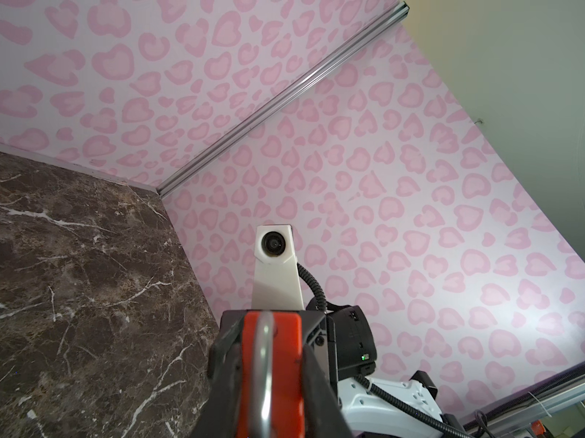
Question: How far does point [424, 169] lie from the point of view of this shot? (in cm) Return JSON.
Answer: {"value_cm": 76.7}

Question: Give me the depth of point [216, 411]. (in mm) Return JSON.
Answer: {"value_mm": 62}

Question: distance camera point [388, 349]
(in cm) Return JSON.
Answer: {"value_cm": 75.0}

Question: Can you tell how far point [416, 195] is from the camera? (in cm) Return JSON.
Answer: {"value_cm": 76.6}

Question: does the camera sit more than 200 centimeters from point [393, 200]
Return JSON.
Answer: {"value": false}

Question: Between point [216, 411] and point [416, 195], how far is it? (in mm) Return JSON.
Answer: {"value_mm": 808}

